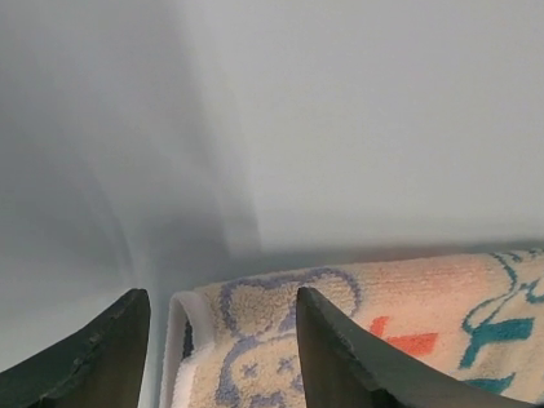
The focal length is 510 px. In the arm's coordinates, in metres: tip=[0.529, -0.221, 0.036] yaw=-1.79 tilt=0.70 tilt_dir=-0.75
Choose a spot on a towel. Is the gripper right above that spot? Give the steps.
Towel: at (527, 326)
Going straight down, the gripper lands at: (194, 270)
Offset right in the image ~ 0.167 m
Offset up in the image ~ -0.053 m
Image right, in the arm's axes = (cos(yaw), sin(yaw)) = (cos(-1.79), sin(-1.79)) = (-0.217, -0.976)
Image up, in the arm's axes = (-sin(yaw), cos(yaw)) = (0.976, -0.217)
Move = offset right * image right + offset up * image up = 0.167 * (-0.217, -0.976) + (-0.053) * (0.976, -0.217) = (-0.088, -0.151) m
Target = tip + move = (0.529, -0.221) + (-0.088, -0.151) = (0.441, -0.372) m
Length of the move = sqrt((-0.088)**2 + (-0.151)**2) = 0.175 m
Lined up (within 0.02 m)? 0.175 >= 0.02, so no
